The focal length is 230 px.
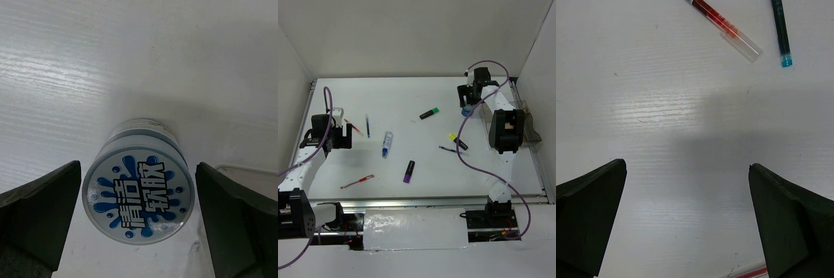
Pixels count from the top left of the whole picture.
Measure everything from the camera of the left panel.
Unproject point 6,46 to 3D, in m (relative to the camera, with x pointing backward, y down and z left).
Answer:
(-0.174, -0.070, 0.101)

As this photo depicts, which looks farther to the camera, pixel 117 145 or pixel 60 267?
pixel 60 267

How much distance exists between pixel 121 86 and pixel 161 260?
0.173 m

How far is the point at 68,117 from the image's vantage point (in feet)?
0.615

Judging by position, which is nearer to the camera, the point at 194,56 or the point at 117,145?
the point at 117,145

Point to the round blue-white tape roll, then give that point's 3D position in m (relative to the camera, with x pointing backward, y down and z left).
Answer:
(138, 199), at (-0.128, 0.034, 0.000)

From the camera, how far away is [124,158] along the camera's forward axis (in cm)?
12.2

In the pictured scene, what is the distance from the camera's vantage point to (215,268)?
0.105 meters

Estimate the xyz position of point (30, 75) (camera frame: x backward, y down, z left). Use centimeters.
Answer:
(-17.9, -5.0, 8.5)

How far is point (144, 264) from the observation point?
0.744 feet

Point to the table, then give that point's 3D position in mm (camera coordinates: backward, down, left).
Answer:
(43, 69), at (-178, -54, 74)

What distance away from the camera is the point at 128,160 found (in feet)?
0.401

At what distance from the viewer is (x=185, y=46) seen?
0.553 feet

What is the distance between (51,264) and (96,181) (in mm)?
44

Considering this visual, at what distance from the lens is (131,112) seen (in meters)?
0.185

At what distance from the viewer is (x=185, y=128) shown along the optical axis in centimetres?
18.6

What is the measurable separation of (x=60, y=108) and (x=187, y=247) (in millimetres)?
173

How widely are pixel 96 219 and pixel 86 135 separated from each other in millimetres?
79

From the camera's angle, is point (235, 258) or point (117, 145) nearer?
point (235, 258)
